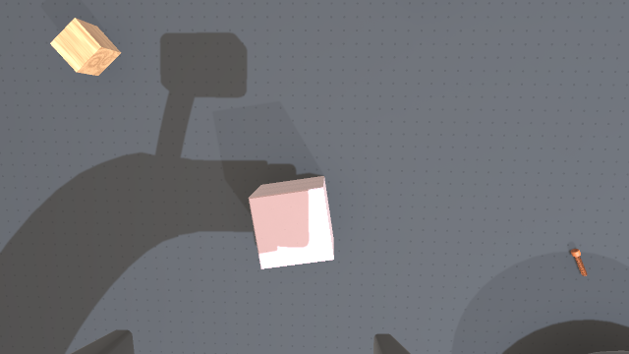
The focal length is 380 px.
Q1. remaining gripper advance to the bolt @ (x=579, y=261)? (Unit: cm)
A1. 18.5

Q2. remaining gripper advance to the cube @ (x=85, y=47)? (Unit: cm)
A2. 17.8

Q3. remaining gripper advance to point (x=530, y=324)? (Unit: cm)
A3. 18.7

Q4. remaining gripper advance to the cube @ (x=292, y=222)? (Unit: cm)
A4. 14.5

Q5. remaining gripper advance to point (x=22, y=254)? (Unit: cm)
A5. 19.7

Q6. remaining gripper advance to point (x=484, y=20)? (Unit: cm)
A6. 20.1

